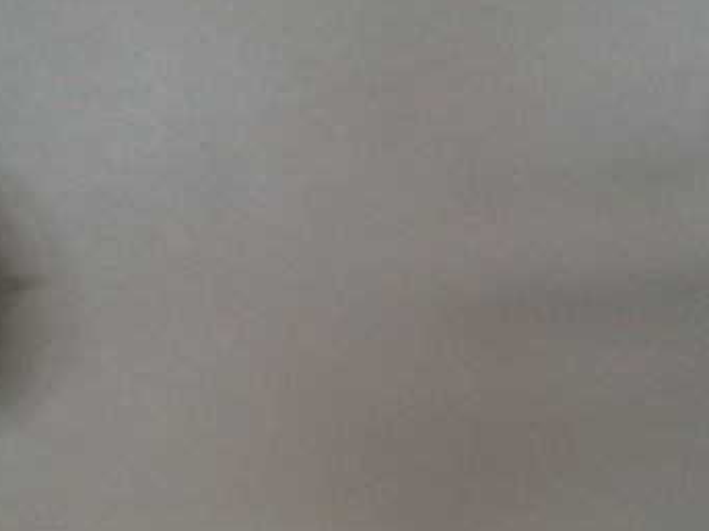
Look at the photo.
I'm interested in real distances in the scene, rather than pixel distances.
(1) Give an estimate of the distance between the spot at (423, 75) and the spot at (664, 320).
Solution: 10.3 inches
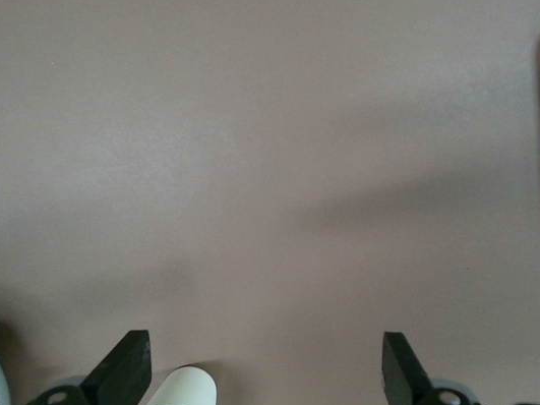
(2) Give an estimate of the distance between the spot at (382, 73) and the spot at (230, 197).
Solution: 7.6 inches
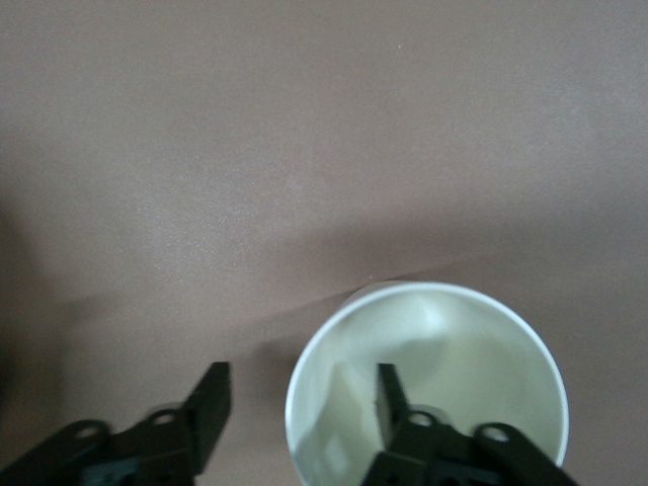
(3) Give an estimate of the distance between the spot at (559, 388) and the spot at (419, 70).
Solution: 5.7 inches
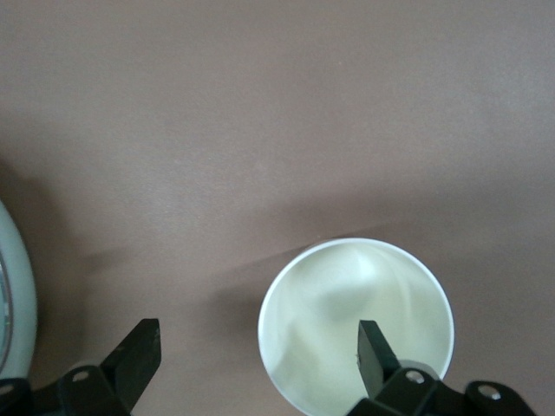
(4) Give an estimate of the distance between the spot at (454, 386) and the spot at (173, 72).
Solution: 10.6 inches
